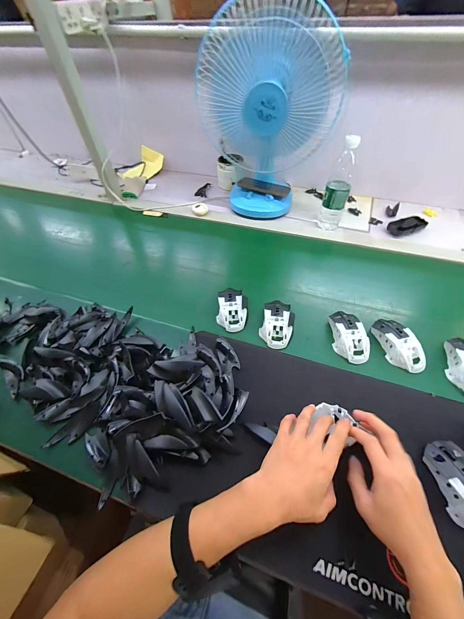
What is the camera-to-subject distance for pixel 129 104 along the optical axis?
0.959 m

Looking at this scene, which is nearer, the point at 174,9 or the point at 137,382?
the point at 137,382

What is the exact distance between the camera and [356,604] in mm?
295

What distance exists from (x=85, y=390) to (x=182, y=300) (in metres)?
0.884

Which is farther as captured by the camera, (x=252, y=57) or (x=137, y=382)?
(x=252, y=57)

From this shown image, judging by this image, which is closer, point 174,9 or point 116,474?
point 116,474

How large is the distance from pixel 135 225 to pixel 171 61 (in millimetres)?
622

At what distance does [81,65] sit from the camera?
2.476 feet

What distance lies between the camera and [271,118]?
57.1cm

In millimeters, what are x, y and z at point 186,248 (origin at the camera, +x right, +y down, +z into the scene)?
(-218, -291, 1209)

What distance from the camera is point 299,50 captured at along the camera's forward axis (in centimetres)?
49.3

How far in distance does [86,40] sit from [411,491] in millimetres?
1213

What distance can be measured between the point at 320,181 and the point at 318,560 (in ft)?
3.250

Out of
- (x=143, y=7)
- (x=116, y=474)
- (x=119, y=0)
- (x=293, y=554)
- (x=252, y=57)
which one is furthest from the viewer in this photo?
(x=143, y=7)

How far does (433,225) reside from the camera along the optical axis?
0.723 meters

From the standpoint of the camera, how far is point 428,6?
106.6 cm

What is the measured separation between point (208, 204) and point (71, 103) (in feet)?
1.464

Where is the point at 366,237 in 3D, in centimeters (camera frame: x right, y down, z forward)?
(38.5, -20.6, 72.1)

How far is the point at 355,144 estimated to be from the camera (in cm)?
60.4

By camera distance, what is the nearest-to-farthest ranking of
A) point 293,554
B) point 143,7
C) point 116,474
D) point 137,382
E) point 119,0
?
point 293,554 → point 116,474 → point 137,382 → point 119,0 → point 143,7

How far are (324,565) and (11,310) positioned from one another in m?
0.756

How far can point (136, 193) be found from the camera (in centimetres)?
91.4

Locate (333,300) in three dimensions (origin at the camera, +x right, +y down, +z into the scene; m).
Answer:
(0.238, -0.021, 0.589)
